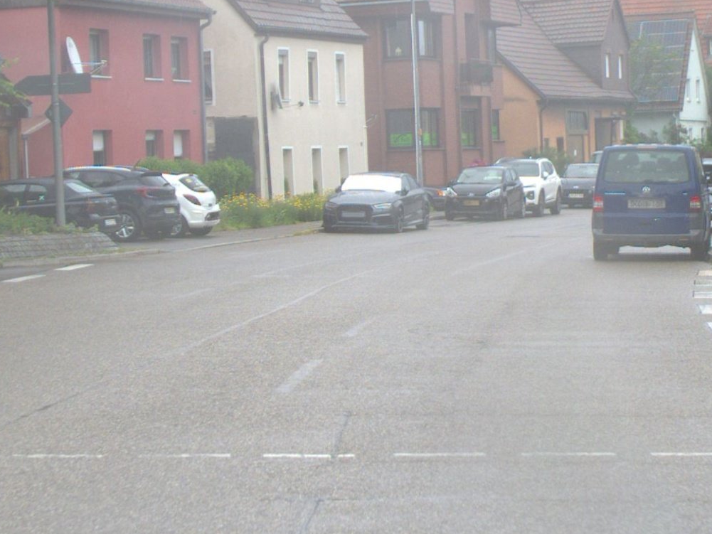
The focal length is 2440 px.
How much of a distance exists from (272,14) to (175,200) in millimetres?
17060

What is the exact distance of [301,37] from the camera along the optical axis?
225 feet

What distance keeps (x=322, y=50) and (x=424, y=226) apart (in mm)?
12773

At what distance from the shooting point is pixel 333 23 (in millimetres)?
70879

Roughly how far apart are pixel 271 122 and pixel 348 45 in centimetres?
590

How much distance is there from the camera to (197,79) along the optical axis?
2436 inches

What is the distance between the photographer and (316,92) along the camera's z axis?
69.5 m

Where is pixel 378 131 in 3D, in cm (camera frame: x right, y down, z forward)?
(68, -411, 7444)

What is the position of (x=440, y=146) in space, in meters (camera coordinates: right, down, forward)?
(2.50, -3.56, 72.20)

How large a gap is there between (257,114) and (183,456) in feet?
177

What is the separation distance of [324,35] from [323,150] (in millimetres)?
3294

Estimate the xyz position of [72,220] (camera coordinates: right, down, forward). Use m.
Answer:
(-4.87, -0.79, 41.86)

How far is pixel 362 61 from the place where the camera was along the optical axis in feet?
241

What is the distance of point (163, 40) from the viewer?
60.0 metres

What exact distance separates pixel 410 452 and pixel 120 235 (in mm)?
28967

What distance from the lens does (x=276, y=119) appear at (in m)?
66.8

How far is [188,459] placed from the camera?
43.5ft

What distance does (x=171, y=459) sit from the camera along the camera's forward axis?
1315 centimetres
